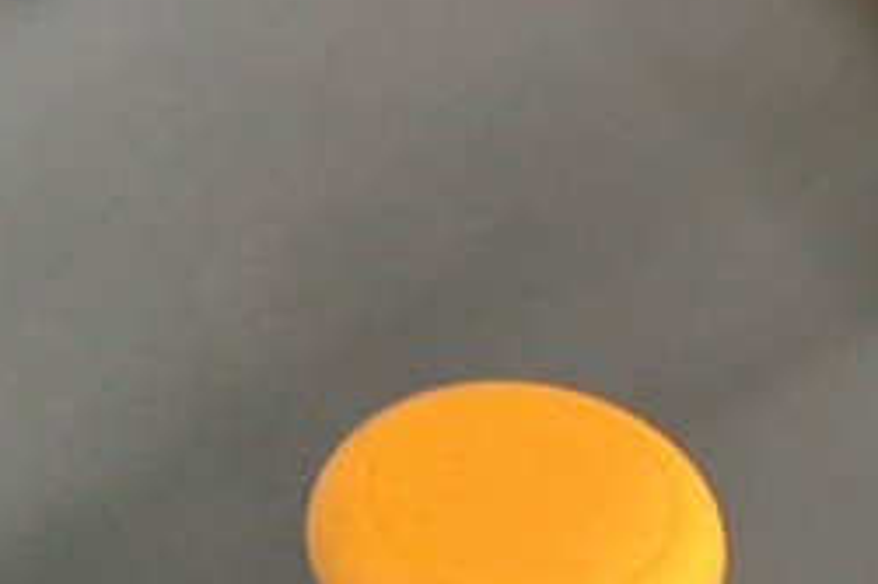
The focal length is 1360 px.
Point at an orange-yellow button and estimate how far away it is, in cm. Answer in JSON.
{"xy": [515, 540], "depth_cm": 12.0}
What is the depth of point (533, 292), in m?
0.29
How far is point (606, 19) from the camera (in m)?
0.26
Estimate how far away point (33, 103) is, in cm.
27.1
